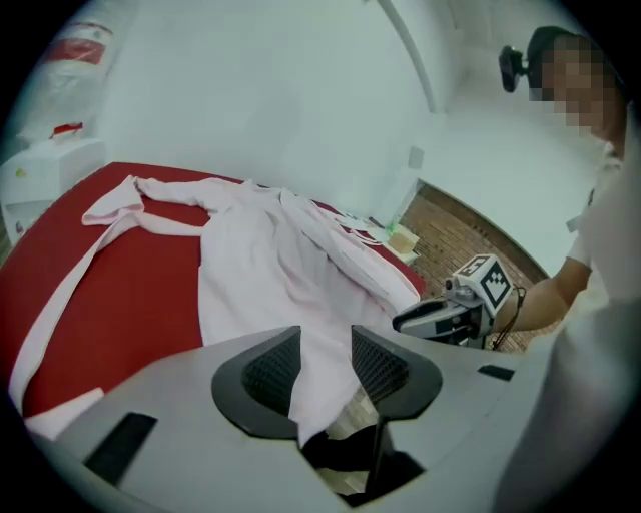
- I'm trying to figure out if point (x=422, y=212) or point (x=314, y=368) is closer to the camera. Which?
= point (x=314, y=368)
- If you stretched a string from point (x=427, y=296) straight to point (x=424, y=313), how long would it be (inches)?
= 62
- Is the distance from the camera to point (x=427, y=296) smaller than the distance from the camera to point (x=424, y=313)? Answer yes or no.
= no
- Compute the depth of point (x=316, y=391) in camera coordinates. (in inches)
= 5
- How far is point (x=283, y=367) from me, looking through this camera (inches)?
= 3
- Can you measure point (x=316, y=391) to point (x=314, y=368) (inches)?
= 1
